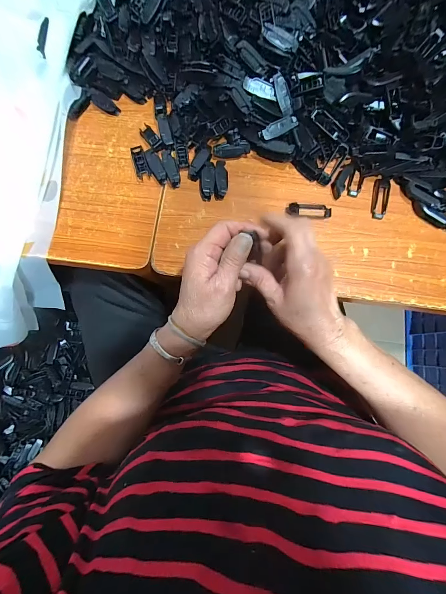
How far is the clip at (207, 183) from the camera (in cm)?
38.4
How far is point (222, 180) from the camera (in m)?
0.378
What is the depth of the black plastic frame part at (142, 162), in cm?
39.5
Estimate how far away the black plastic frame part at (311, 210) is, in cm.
37.9
